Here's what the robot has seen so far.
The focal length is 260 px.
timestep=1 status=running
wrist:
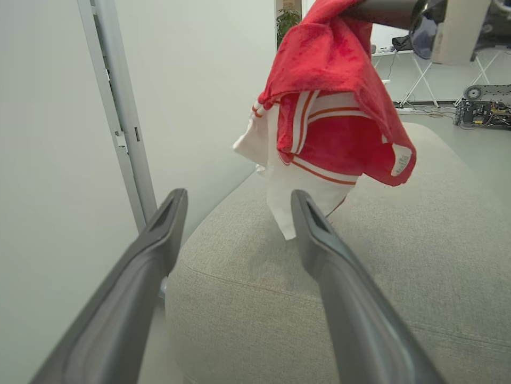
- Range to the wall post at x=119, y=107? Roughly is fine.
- 55 cm
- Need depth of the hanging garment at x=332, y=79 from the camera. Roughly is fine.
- 19 cm
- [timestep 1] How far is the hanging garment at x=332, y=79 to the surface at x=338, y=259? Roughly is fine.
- 16 cm
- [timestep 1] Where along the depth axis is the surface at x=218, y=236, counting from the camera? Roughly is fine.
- 43 cm
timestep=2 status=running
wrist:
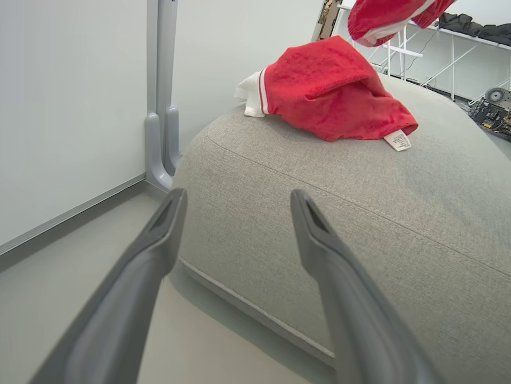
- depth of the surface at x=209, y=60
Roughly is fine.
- 68 cm
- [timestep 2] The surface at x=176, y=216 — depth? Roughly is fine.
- 9 cm
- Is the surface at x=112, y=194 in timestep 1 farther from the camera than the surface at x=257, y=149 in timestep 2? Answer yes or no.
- Yes
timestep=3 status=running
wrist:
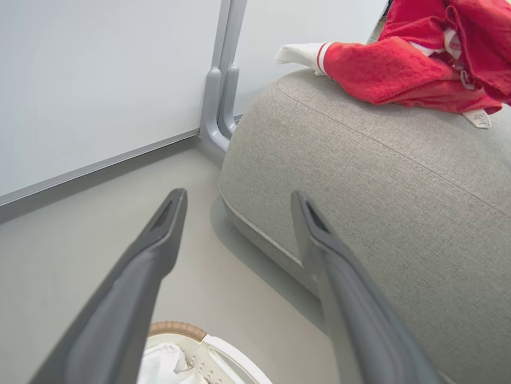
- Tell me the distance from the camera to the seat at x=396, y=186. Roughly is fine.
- 30 cm
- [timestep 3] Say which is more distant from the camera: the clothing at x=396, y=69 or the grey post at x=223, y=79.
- The grey post
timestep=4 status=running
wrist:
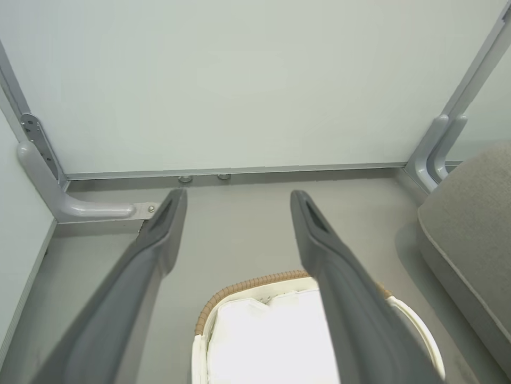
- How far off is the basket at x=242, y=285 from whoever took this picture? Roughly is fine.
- 38 cm
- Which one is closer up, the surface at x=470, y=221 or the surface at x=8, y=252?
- The surface at x=8, y=252
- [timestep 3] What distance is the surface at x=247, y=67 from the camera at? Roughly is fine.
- 69 cm
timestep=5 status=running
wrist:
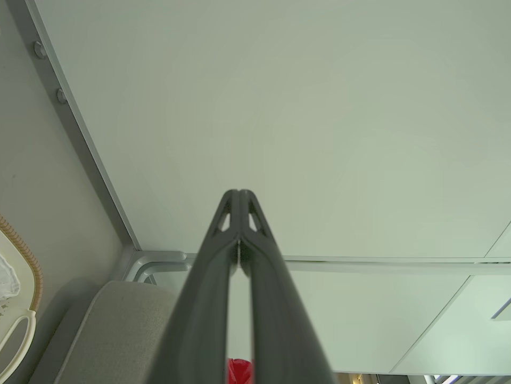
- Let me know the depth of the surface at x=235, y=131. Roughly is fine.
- 60 cm
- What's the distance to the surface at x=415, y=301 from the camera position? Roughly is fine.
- 98 cm
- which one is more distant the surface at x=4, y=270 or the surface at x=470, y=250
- The surface at x=470, y=250
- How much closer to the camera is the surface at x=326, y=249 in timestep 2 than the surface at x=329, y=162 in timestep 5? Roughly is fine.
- 55 cm
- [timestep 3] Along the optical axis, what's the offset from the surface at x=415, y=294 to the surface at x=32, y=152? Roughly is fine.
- 6 cm
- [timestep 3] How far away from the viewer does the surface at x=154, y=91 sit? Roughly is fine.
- 50 cm
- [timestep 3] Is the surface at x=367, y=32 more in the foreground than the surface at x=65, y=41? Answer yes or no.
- No
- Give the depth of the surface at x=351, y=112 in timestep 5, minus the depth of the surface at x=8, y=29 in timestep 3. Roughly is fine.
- 29 cm
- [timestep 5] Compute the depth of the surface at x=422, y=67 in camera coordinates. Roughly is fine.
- 50 cm
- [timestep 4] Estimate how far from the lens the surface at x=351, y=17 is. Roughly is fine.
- 48 cm
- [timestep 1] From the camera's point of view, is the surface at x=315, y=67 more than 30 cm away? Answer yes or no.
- No
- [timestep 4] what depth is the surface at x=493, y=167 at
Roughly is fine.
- 45 cm
